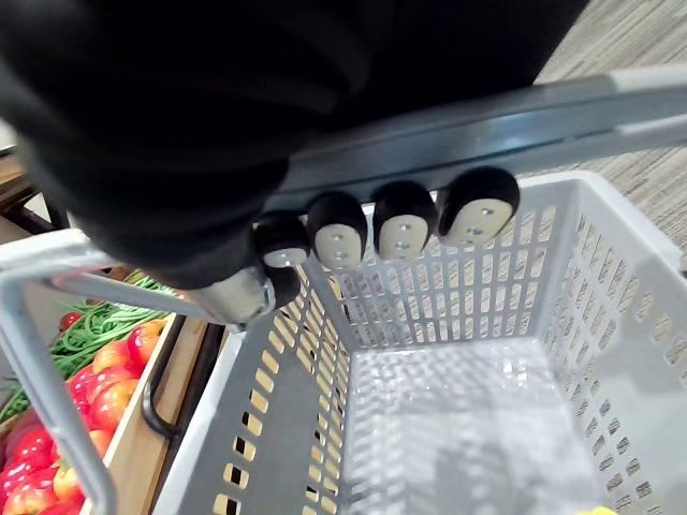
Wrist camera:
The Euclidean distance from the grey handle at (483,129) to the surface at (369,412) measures 35.0 cm.
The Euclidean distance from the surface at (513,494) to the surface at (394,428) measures 11.7 cm.
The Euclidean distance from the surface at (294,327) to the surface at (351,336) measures 13.1 cm.
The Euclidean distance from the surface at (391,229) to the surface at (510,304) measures 30.6 cm.
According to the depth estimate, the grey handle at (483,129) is 7.4 cm from the camera.
